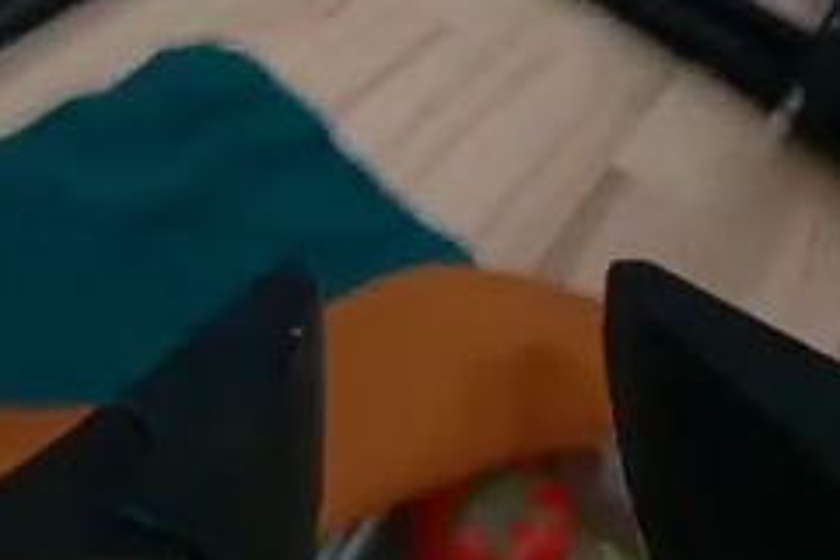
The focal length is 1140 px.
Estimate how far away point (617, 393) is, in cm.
10.2
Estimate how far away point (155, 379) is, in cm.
7.8
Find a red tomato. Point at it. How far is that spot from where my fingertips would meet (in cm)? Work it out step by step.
Where the fingertips would meet: at (469, 325), depth ~ 11.0 cm
Red tomato: at (491, 530), depth ~ 35.6 cm
Forward = object depth - fingertip depth = 35.6 - 11.0 = 24.6 cm
Right of the fingertips ~ 3.0 cm
Down from the fingertips ~ 10.8 cm
Straight-line distance = sqrt(forward**2 + right**2 + down**2) = sqrt(24.6**2 + 3.0**2 + 10.8**2) = 27.0 cm
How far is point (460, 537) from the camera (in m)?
0.36
